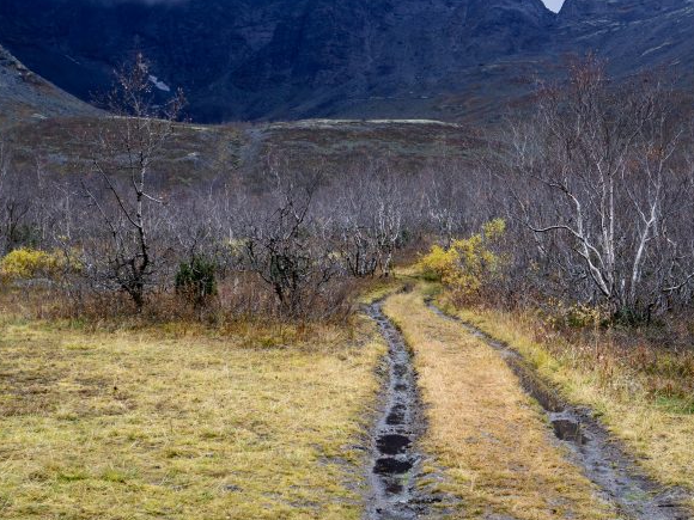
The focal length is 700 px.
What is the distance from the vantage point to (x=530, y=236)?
31.9m

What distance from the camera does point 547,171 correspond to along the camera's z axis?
24.6 m

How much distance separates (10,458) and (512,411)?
28.9ft

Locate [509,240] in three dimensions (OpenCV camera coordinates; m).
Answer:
(8.03, -0.95, 33.93)

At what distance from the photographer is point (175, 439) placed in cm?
1129

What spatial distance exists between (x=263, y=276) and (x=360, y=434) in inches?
518

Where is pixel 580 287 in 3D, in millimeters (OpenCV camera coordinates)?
(8409, 987, 24508)

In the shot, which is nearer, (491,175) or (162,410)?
(162,410)

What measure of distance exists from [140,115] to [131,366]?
1033 centimetres

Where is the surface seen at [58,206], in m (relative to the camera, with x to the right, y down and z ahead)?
(-27.25, -5.16, 68.85)

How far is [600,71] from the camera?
22404mm

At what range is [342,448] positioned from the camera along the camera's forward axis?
11544 millimetres

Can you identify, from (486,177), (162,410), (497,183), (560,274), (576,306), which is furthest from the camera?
(486,177)

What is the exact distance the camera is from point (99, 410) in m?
12.8

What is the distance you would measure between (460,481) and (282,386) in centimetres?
628

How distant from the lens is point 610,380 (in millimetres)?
15095

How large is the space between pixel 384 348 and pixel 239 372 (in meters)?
5.93

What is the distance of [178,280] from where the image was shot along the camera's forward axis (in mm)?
25147

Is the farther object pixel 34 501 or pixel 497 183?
pixel 497 183

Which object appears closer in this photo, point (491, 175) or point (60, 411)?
point (60, 411)

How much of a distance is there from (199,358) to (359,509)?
394 inches

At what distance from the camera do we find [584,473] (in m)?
10.4

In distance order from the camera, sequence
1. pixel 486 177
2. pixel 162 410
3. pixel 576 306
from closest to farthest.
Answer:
pixel 162 410 → pixel 576 306 → pixel 486 177
